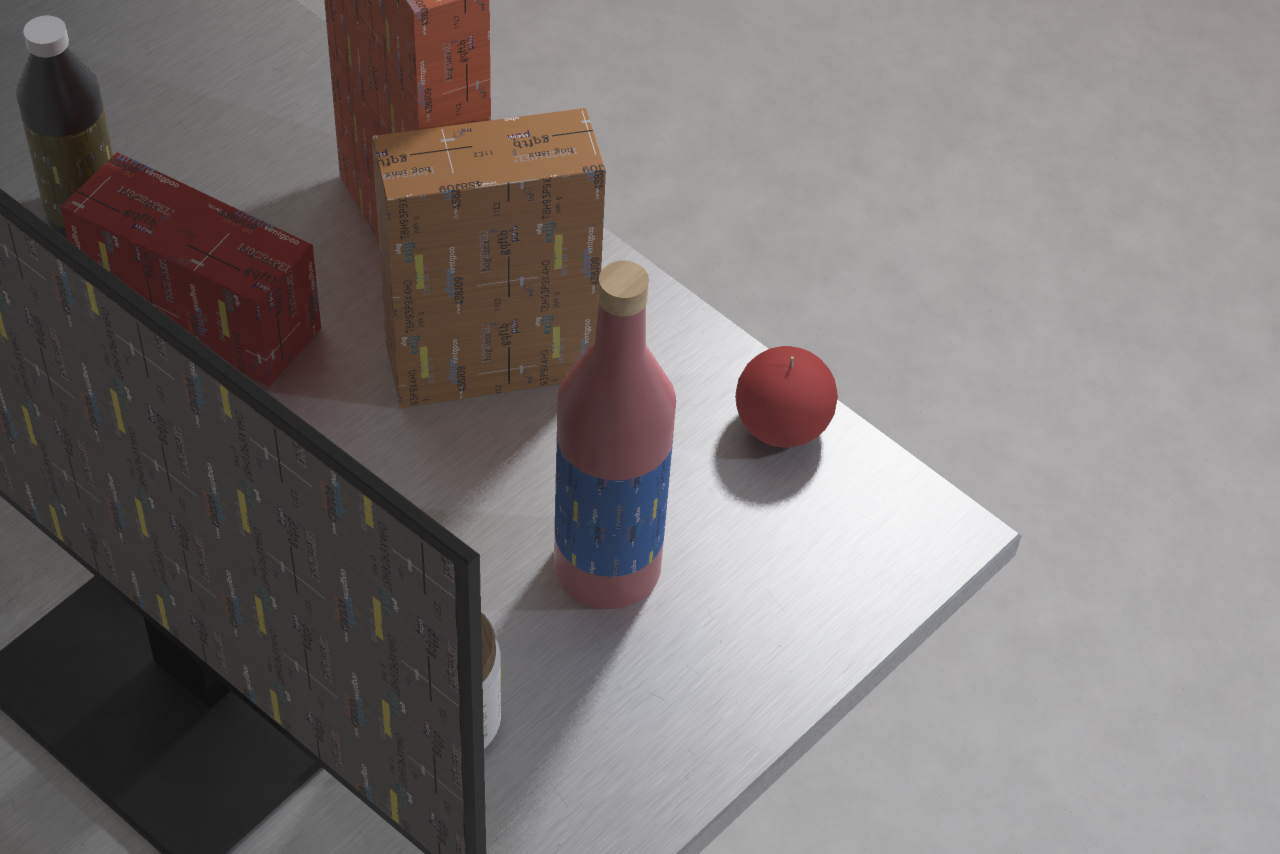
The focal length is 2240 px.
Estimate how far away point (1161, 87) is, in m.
3.010
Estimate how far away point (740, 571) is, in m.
1.582
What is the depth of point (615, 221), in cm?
281.4
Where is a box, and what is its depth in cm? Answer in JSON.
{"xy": [489, 253], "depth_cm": 154.8}
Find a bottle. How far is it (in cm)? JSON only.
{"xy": [613, 453], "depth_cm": 141.7}
